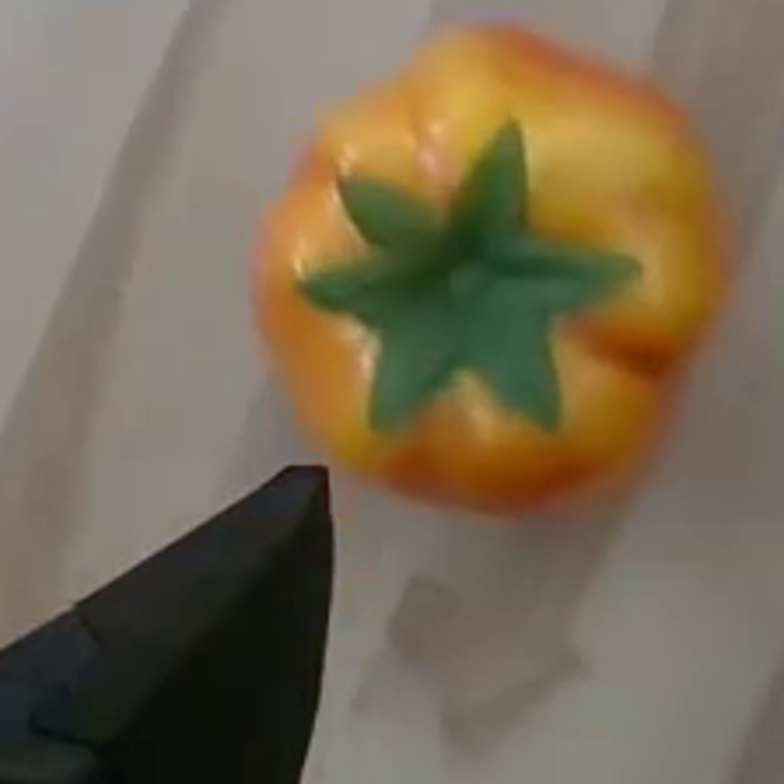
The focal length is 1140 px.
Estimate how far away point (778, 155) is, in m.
0.225
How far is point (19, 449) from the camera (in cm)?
23.5
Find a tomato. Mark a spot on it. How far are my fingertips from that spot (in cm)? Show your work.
Where the fingertips would meet: pixel (584, 515), depth ≈ 11.0 cm
Tomato: pixel (495, 246), depth ≈ 16.7 cm
Forward = object depth − fingertip depth = 16.7 − 11.0 = 5.7 cm
Right of the fingertips ≈ -0.8 cm
Down from the fingertips ≈ -2.9 cm
Straight-line distance = √(forward² + right² + down²) = √(5.7² + (-0.8)² + (-2.9)²) = 6.4 cm
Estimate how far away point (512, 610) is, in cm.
22.8
